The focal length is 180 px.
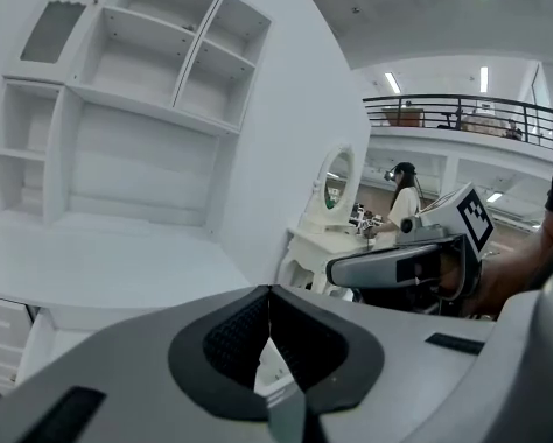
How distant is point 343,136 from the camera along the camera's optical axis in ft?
5.136

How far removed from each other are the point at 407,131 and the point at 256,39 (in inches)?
160.18

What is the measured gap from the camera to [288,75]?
37.90 inches

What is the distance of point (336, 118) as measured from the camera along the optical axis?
141.3 cm

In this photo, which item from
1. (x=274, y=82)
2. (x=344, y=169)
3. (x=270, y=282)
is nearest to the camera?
(x=274, y=82)

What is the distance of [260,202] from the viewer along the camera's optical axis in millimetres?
1187

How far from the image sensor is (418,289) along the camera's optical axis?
0.140 meters

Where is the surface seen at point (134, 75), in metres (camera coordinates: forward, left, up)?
(0.488, 0.634, 0.638)

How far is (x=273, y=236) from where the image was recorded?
1383mm

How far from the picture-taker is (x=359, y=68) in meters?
3.874

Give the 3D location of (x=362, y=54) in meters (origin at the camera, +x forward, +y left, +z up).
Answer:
(3.509, -2.578, 4.725)

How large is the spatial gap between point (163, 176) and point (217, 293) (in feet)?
2.060

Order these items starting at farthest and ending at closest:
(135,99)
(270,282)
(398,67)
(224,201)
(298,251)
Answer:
(398,67)
(270,282)
(298,251)
(224,201)
(135,99)

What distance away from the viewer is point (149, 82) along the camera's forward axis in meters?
0.543

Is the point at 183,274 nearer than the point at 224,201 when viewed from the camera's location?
Yes

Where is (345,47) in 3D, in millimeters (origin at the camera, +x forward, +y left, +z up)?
(3624, -2181, 5118)

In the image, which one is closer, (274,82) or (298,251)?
(274,82)

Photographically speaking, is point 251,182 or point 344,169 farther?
point 344,169

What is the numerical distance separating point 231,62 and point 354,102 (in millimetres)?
1482

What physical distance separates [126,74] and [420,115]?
5093 mm

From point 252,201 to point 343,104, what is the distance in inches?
51.16

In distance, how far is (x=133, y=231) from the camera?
2.022 feet

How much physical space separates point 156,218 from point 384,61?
20.087ft
